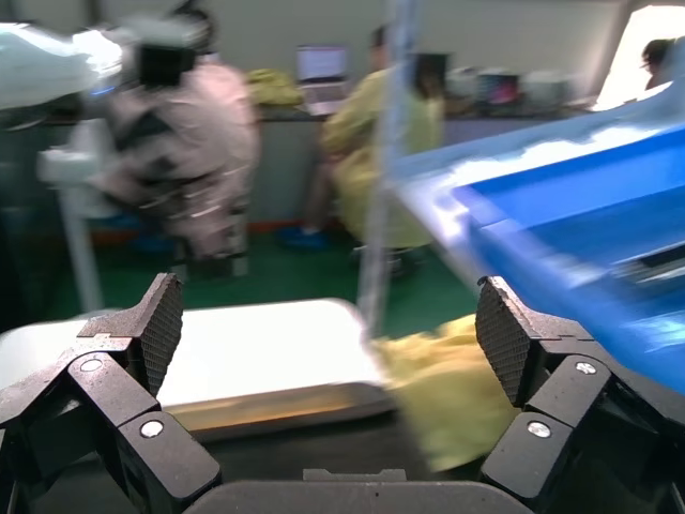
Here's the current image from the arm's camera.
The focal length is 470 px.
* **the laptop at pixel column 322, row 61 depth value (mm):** 2596
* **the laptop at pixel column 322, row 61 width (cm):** 27.8
